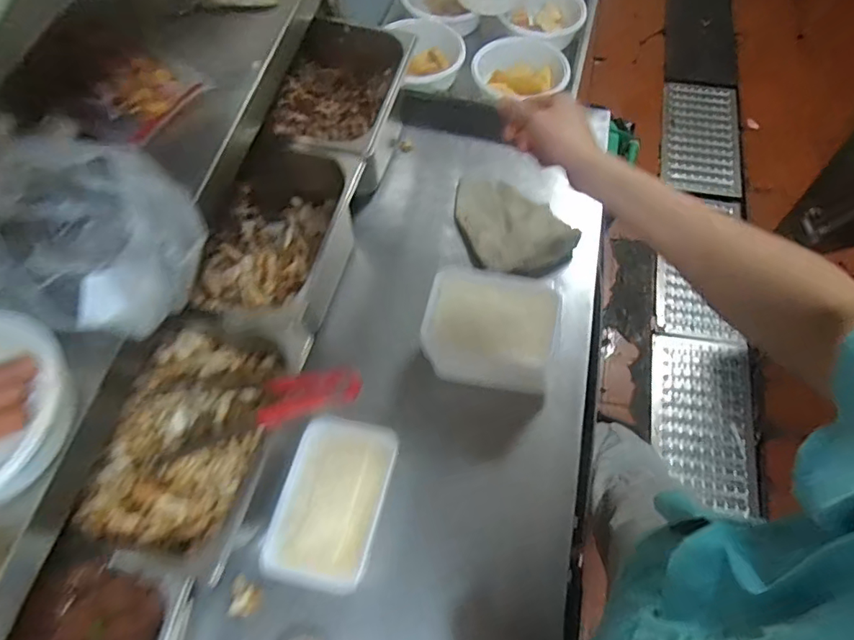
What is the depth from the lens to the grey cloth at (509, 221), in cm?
82.6
